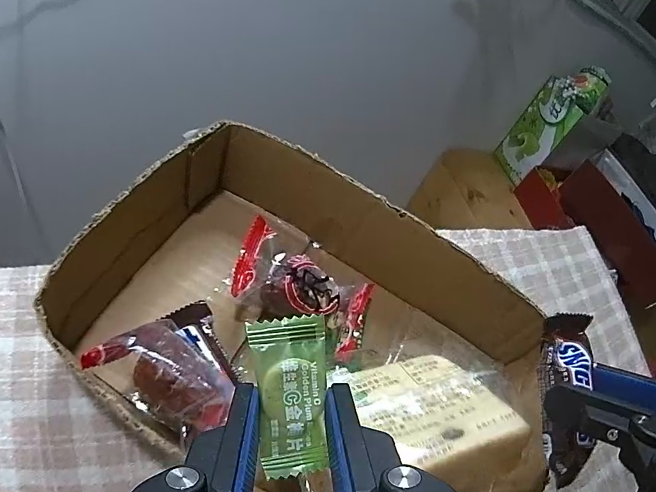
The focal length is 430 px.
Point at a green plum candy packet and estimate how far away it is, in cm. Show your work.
Pixel: (287, 350)
Edge pixels: (284, 319), (301, 474)
Apparent span = sqrt((301 - 284)**2 + (474 - 319)**2) = 156 px
Physical span ~ 4.6 cm
Depth = focal length * physical span / apparent span = 430 * 4.6 / 156 = 12.7 cm
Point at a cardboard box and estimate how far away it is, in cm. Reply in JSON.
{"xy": [160, 249], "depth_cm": 25.7}
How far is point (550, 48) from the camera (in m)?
0.60
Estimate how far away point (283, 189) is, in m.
0.27
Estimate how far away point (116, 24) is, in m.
0.44
